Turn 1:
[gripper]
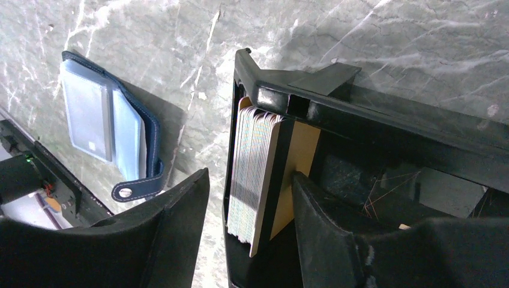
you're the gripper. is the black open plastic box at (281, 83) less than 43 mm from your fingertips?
No.
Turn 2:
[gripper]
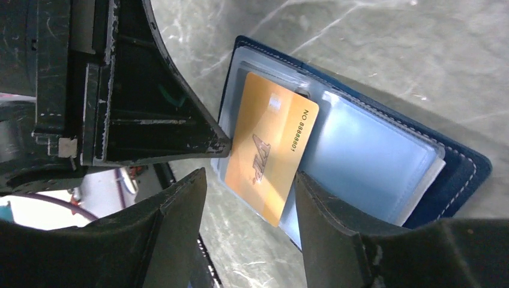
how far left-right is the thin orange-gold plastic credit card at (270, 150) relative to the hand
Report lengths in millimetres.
12 mm to the right, approximately.
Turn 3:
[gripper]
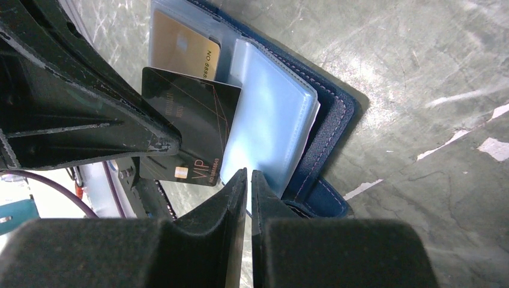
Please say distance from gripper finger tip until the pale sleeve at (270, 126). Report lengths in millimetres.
About 33 mm straight-line.
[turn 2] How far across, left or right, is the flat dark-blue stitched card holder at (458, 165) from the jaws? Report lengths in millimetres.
Approximately 89 mm to the right.
